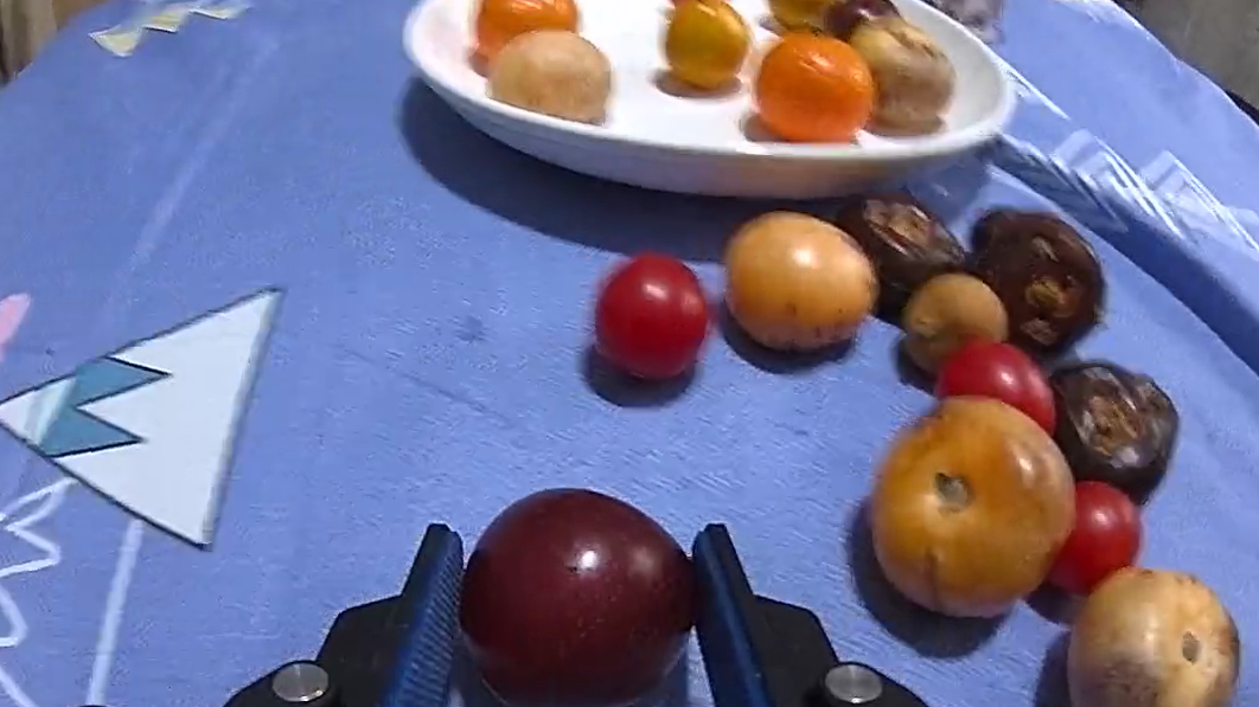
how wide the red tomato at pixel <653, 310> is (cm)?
3
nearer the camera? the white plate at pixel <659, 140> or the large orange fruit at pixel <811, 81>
white plate
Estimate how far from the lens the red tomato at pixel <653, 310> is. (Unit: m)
0.17
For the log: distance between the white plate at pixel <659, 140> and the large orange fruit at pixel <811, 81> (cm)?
8
